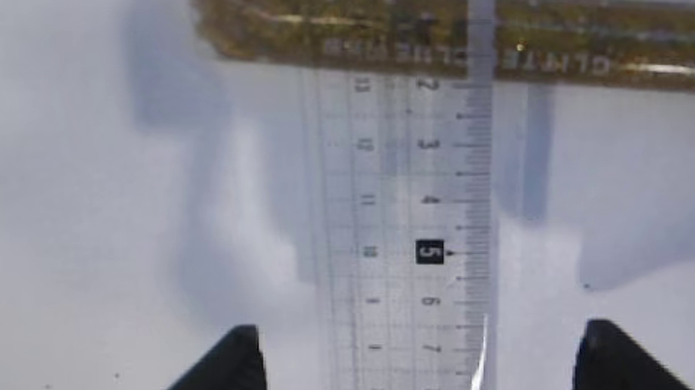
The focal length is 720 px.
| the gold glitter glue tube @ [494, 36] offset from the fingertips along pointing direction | 17mm. |
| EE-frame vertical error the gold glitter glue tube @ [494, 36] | 48mm up. |
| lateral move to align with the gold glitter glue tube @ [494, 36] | 13mm right. |
